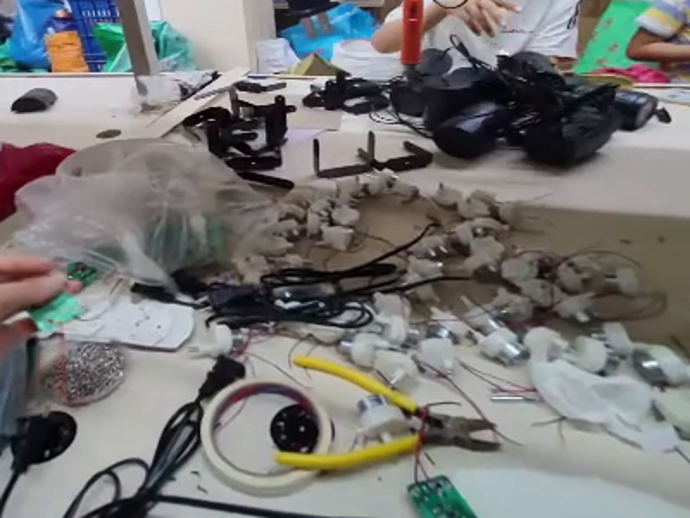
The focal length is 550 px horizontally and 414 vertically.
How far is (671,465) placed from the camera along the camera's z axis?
480mm

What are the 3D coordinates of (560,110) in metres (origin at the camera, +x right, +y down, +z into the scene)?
(0.305, -0.274, 0.787)

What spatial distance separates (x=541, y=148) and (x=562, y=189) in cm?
10.6

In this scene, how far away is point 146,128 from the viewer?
36.68 inches

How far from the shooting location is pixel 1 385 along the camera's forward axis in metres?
0.473

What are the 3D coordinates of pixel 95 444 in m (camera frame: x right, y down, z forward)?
(-0.185, 0.174, 0.453)

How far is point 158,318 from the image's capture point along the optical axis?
0.536 m

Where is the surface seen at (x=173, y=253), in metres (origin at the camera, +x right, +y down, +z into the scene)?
(-0.175, -0.005, 0.569)

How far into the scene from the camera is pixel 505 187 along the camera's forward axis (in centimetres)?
74.6

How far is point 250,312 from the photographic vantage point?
55.7cm

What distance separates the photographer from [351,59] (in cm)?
156.8

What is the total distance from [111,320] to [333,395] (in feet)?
0.719

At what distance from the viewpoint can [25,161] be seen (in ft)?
2.342

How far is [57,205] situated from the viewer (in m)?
0.487
